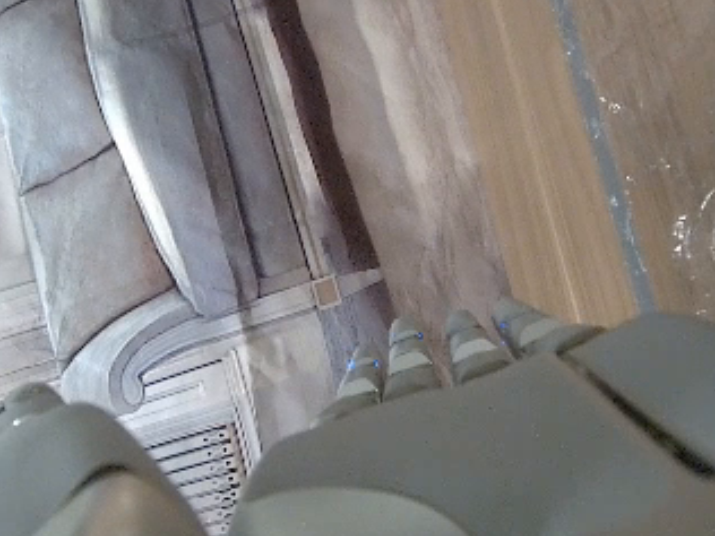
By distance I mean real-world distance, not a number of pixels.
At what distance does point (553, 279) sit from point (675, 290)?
0.521 feet

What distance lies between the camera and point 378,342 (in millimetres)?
501

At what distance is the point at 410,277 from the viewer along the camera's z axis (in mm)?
517

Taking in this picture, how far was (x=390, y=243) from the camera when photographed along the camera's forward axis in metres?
0.522

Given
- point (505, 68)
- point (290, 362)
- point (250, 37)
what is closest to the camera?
point (505, 68)

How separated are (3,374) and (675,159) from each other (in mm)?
638

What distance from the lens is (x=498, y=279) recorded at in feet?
1.725

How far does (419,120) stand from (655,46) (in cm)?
34.8

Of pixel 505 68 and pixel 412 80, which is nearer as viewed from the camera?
pixel 505 68

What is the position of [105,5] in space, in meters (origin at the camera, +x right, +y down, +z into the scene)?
(-0.288, -0.275, 0.546)

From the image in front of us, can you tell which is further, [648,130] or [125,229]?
[125,229]

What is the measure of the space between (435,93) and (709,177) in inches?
15.09

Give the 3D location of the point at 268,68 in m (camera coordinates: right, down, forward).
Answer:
(-0.100, -0.200, 0.543)

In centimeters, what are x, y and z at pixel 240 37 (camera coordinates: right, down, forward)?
(-13.1, -23.6, 54.8)

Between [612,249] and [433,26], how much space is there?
35.8 centimetres

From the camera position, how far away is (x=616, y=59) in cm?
23.2

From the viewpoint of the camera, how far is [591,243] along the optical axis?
304 millimetres

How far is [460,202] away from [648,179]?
304 mm

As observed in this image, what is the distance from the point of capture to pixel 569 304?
0.368 m

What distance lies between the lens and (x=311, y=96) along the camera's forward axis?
541 mm

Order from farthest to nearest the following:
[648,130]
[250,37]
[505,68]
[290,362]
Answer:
[250,37] → [290,362] → [505,68] → [648,130]

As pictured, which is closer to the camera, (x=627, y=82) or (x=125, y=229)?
(x=627, y=82)

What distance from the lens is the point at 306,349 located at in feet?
1.639
